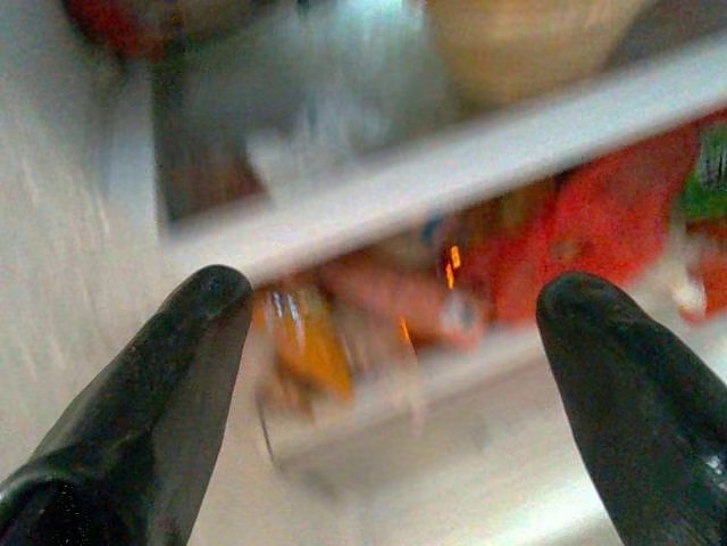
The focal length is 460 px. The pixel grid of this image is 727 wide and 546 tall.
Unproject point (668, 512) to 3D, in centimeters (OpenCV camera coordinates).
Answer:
(4.1, 3.3, 6.2)

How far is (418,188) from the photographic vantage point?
8.72 inches

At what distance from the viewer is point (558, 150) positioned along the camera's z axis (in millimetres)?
220

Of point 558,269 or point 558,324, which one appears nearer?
point 558,324

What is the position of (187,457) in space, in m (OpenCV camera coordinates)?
(-0.027, 0.028, 0.068)

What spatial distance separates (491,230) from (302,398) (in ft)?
0.703

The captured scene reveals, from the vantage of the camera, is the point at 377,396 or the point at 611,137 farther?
the point at 377,396

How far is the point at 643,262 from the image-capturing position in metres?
0.352

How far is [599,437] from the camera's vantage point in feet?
0.257

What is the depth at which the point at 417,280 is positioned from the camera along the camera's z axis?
0.388 meters

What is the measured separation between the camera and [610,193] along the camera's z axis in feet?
1.108

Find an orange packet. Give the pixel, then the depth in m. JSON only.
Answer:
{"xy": [306, 346], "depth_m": 0.373}

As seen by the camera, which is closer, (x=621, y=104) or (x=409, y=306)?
(x=621, y=104)

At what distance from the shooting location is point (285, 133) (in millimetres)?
305

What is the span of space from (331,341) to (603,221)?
9.12 inches

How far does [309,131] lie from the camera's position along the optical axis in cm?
30.9

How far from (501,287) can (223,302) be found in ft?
1.101
